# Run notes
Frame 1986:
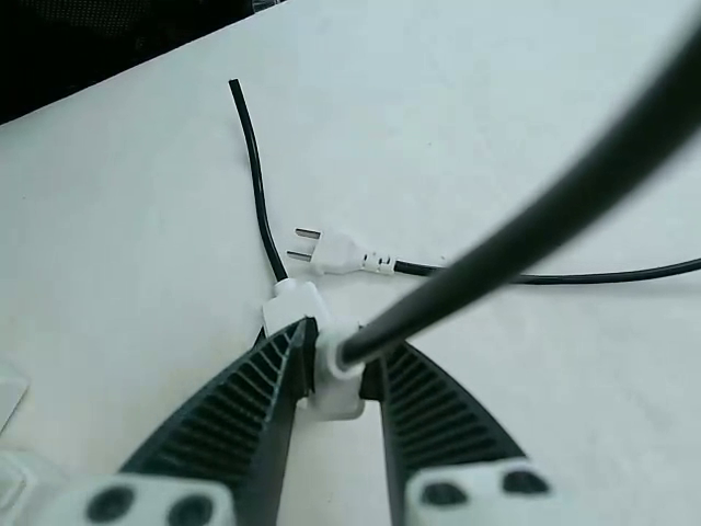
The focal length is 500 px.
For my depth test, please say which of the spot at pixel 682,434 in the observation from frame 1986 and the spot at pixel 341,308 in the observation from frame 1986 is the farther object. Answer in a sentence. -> Measured from the camera, the farther of the spot at pixel 682,434 in the observation from frame 1986 and the spot at pixel 341,308 in the observation from frame 1986 is the spot at pixel 341,308 in the observation from frame 1986.
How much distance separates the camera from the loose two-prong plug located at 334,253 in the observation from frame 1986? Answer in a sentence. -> The distance from the camera to the loose two-prong plug located at 334,253 in the observation from frame 1986 comes out to 21.8 centimetres.
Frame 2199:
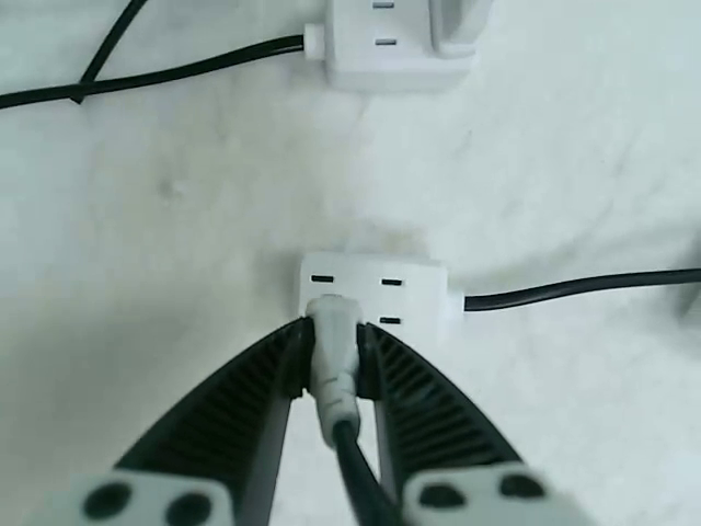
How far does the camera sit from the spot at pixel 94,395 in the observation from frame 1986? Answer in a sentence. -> The distance from the camera to the spot at pixel 94,395 in the observation from frame 1986 comes out to 24.5 centimetres.
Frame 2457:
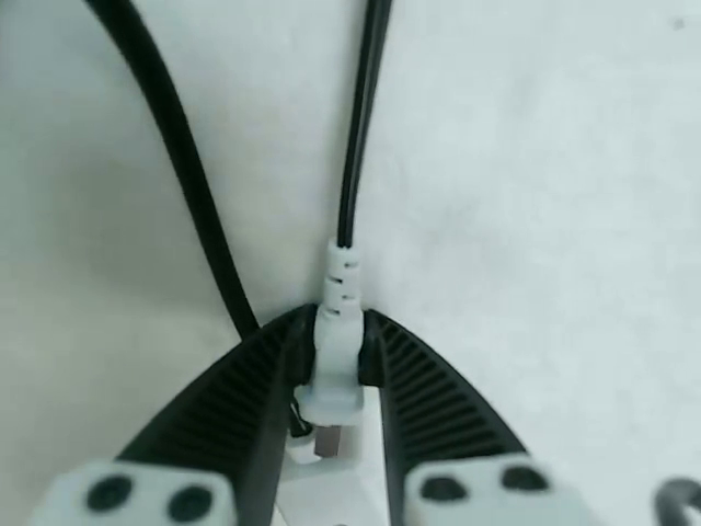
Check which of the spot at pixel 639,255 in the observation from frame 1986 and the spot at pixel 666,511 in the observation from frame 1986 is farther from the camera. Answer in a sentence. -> From the camera's viewpoint, the farther of the spot at pixel 639,255 in the observation from frame 1986 and the spot at pixel 666,511 in the observation from frame 1986 is the spot at pixel 639,255 in the observation from frame 1986.
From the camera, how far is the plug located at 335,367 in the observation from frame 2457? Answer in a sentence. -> The estimated depth of the plug located at 335,367 in the observation from frame 2457 from the camera is 12.7 centimetres.
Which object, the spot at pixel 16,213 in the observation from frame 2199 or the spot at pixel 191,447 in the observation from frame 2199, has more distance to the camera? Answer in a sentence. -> Of the two, the spot at pixel 16,213 in the observation from frame 2199 and the spot at pixel 191,447 in the observation from frame 2199, the farther is the spot at pixel 16,213 in the observation from frame 2199.
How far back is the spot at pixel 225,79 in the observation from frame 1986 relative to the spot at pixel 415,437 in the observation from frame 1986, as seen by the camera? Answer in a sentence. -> Behind the spot at pixel 415,437 in the observation from frame 1986, at a greater camera distance, sits the spot at pixel 225,79 in the observation from frame 1986, by 21.1 centimetres.
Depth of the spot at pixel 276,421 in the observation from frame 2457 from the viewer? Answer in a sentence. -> From the lens, the spot at pixel 276,421 in the observation from frame 2457 is about 10.1 centimetres away.
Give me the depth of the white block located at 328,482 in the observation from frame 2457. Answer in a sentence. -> The depth of the white block located at 328,482 in the observation from frame 2457 is 17.7 centimetres.
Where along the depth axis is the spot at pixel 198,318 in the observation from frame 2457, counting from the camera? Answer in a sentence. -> The camera is separated from the spot at pixel 198,318 in the observation from frame 2457 by 14.3 centimetres.
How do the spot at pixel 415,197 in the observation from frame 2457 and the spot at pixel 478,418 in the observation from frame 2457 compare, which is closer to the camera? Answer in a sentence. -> Comparing the spot at pixel 415,197 in the observation from frame 2457 and the spot at pixel 478,418 in the observation from frame 2457, the smaller distance from the camera belongs to the spot at pixel 478,418 in the observation from frame 2457.
